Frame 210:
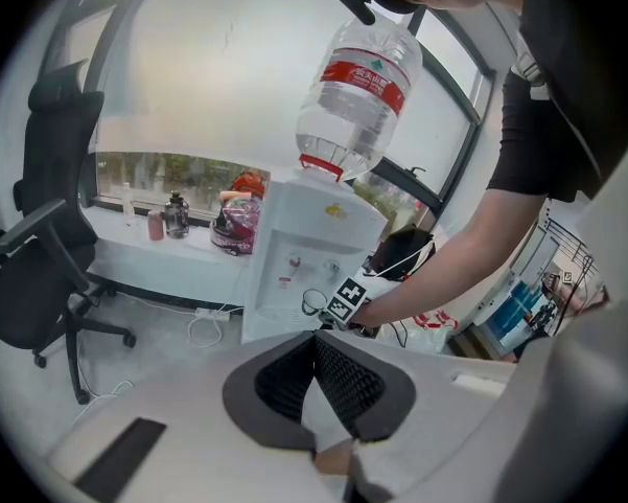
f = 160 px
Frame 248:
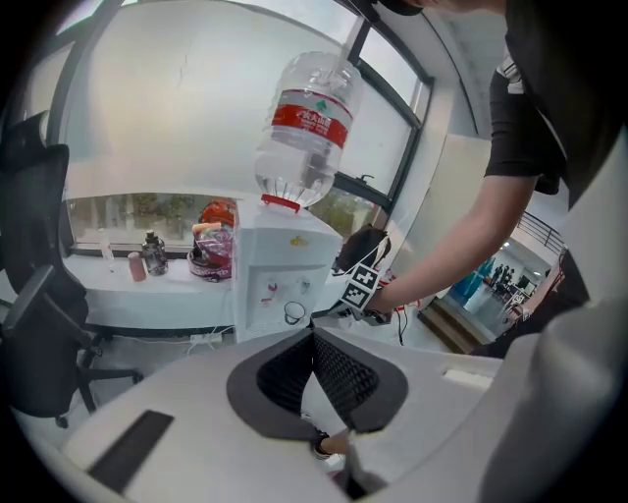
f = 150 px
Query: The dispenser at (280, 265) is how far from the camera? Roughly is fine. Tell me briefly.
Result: The depth is 16 in.
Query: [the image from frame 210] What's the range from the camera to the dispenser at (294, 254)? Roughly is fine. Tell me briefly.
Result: Roughly 16 in from the viewpoint.
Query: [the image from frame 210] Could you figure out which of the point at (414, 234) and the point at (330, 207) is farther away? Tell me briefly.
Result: The point at (414, 234) is further away.
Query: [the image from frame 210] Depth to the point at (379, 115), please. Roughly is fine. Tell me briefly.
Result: Looks like 10 in.
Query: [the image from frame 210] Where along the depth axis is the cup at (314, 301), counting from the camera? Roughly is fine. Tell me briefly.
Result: It's 19 in away.
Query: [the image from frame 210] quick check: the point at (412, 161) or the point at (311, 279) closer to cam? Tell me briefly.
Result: The point at (311, 279) is closer.
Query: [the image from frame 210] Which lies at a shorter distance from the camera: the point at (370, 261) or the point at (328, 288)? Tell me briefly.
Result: The point at (328, 288) sits closer.
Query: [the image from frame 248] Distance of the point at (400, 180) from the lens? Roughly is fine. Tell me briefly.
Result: Somewhere near 48 in.
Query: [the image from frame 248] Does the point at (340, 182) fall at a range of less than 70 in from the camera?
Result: yes
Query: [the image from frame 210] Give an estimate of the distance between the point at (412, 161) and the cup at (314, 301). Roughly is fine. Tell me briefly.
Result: That's roughly 43 in.
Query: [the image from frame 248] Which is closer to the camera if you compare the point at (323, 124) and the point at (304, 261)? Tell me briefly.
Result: The point at (323, 124).
